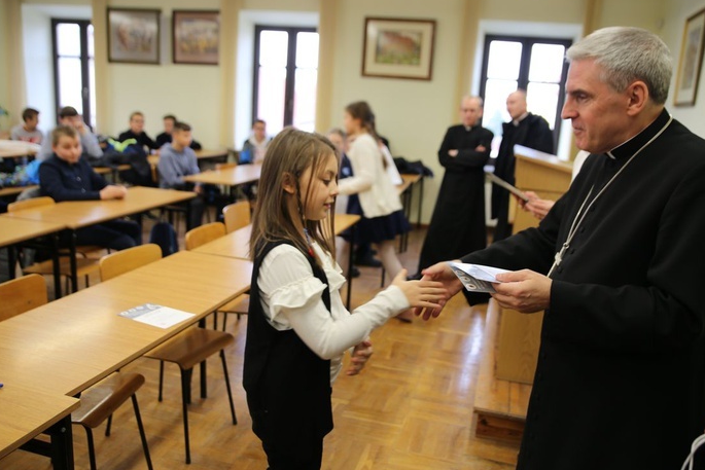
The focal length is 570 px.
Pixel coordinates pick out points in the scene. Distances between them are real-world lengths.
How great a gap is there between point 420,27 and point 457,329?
15.6 ft

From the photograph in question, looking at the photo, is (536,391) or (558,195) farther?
(558,195)

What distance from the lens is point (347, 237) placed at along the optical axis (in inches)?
192

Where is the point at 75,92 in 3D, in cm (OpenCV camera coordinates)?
(-469, -242, 980)

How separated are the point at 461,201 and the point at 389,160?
0.70 metres

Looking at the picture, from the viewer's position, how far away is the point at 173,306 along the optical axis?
2301 millimetres

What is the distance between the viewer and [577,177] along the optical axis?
159cm

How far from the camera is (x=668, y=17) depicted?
21.4 feet

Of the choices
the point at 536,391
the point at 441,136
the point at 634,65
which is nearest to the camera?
the point at 634,65

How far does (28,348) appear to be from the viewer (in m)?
1.82

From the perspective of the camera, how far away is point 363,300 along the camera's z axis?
4.75 meters

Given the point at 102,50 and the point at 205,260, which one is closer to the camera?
the point at 205,260

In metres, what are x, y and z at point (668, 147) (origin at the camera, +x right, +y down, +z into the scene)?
(0.69, -0.19, 1.25)

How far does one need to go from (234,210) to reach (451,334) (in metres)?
1.82

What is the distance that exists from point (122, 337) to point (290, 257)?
85cm

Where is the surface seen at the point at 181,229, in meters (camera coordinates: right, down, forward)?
(-2.10, -0.06, 7.07)

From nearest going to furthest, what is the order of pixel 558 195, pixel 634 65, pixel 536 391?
pixel 634 65 < pixel 536 391 < pixel 558 195

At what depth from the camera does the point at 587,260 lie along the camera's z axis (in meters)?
1.28

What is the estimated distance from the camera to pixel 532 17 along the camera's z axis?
23.9 ft

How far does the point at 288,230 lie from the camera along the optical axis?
153cm

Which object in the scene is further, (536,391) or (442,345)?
(442,345)

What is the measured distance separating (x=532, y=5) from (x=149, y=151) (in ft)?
18.9

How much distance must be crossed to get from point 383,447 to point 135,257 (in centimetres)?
155
